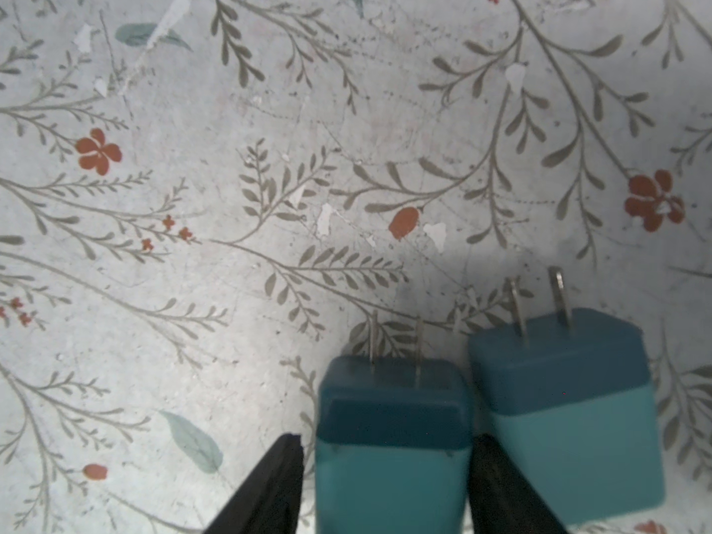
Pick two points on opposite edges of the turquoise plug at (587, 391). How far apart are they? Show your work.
Real span ~ 4.3 cm
Edges: (483, 415), (650, 378)
Span in pixels = sqrt((650 - 483)**2 + (415 - 378)**2) = 171 px
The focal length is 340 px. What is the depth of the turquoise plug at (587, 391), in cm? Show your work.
Distance from the camera = focal length * real span / span in pixels = 340 * 4.3 / 171 = 8.5 cm
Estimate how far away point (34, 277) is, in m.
0.113
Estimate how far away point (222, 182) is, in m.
0.111
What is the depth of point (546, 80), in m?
0.108
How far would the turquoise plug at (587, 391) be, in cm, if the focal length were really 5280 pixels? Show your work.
Distance from the camera = focal length * real span / span in pixels = 5280 * 4.3 / 171 = 132.8 cm
